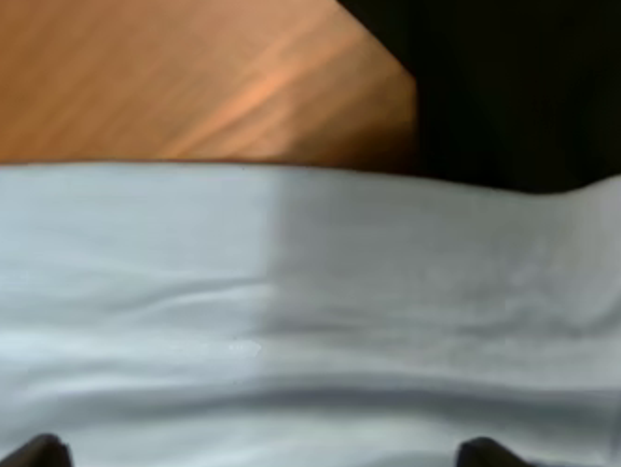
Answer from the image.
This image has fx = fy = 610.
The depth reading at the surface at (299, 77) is 21 cm.
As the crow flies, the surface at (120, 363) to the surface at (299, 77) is 14 cm.
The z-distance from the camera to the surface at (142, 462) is 27 cm.
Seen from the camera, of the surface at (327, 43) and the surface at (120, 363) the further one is the surface at (120, 363).
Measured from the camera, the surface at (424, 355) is 23 cm away.
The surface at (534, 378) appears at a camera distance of 23 cm.
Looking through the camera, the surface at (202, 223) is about 23 cm away.
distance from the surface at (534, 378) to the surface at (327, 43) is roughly 14 cm
